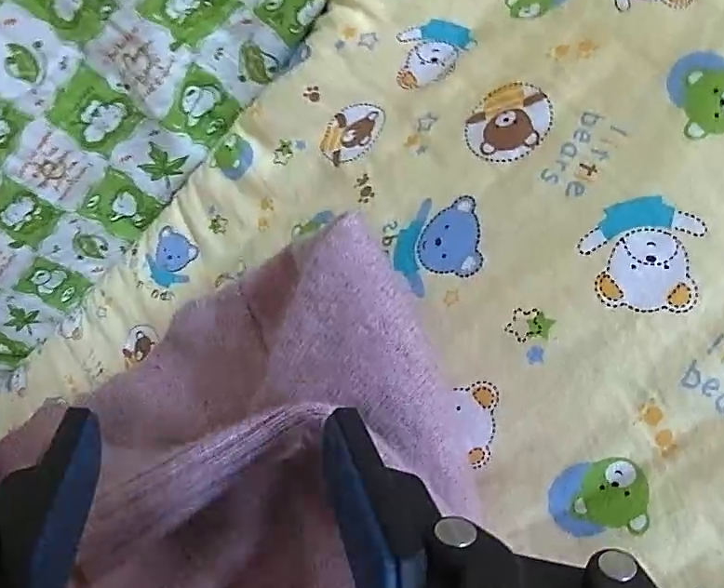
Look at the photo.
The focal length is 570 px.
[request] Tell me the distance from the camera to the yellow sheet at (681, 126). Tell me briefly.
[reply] The yellow sheet at (681, 126) sits about 15.1 cm away.
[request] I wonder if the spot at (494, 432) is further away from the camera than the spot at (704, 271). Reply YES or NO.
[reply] YES.
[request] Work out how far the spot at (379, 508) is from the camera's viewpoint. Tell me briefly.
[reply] I'd estimate 9.2 cm.
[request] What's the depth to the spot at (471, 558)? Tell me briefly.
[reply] The depth is 7.8 cm.
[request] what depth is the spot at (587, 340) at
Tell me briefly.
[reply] About 16.3 cm from the camera.
